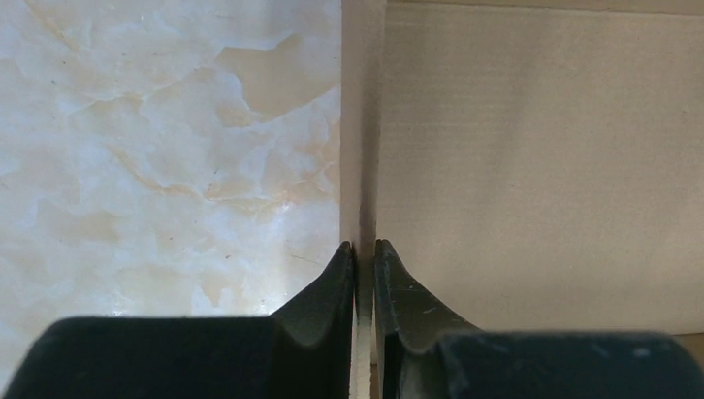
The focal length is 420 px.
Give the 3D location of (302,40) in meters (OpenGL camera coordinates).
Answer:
(-0.019, 0.059, -0.156)

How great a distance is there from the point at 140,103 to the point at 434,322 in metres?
0.14

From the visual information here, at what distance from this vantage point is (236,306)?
202mm

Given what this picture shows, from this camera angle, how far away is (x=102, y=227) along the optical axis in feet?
0.58

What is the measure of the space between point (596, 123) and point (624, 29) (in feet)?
0.13

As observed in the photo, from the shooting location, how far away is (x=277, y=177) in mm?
178

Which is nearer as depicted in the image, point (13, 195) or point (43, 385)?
point (43, 385)

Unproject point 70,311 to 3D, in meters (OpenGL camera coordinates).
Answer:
(-0.127, -0.050, -0.193)

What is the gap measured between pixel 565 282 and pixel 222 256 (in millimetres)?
174

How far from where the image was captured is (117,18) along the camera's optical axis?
146 millimetres

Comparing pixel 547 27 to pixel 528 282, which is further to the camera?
pixel 528 282

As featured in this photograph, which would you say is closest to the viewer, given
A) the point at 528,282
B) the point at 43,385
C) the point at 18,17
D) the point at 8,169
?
the point at 43,385

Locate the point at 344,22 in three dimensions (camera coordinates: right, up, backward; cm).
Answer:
(-0.3, 6.2, -14.7)

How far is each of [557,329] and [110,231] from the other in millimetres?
230

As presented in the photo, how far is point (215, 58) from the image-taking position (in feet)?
0.51

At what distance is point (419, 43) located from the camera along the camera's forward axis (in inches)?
6.19

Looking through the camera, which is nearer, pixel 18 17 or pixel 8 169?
pixel 18 17

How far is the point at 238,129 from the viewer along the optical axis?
0.17 meters

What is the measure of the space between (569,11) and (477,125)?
56 mm

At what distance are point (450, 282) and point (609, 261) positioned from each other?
0.285 feet

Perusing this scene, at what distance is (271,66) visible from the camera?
0.16 meters

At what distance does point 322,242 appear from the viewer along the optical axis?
19.3cm

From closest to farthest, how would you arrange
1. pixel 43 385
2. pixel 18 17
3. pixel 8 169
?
pixel 43 385
pixel 18 17
pixel 8 169
